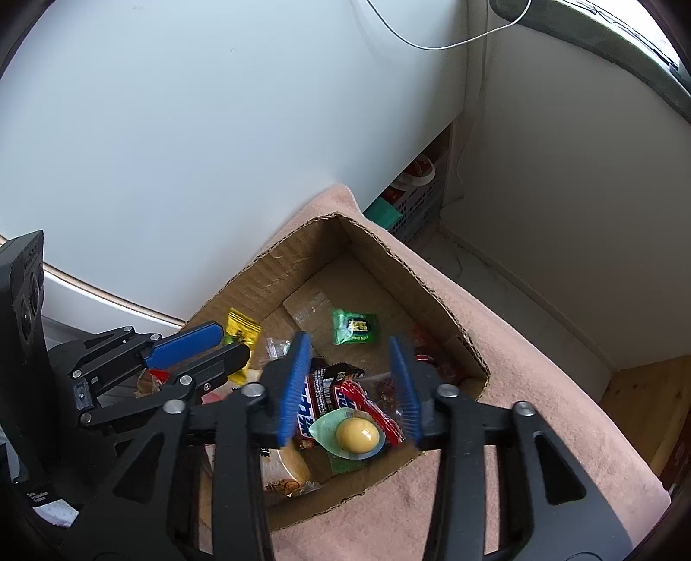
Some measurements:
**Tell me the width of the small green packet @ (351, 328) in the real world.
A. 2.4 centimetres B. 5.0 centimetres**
A

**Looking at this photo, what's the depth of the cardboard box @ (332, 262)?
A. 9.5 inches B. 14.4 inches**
A

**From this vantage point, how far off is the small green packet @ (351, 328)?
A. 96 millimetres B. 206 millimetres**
B

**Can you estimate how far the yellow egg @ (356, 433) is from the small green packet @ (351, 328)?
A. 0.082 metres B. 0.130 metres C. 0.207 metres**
A

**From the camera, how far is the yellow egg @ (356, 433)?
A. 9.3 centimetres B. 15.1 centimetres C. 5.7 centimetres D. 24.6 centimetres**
B

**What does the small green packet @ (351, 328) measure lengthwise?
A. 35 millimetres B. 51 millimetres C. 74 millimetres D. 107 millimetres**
A

